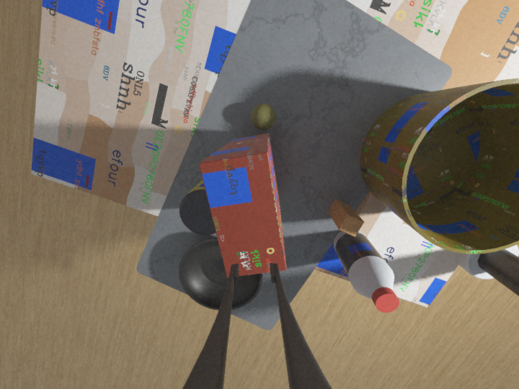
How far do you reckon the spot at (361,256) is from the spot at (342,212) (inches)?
2.8
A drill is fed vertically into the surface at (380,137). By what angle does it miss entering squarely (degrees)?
89
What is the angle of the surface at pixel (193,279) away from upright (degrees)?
45
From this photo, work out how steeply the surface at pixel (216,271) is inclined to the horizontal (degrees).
0
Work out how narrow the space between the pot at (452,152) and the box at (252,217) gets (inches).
5.6
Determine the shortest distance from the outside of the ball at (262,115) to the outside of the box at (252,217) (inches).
0.3
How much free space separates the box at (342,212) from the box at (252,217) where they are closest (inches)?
3.7
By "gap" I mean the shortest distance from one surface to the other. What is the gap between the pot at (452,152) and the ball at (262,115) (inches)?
5.9
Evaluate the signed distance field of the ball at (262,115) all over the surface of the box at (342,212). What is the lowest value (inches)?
6.7
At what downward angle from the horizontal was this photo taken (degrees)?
72
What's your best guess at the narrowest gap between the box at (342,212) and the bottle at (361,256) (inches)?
1.0
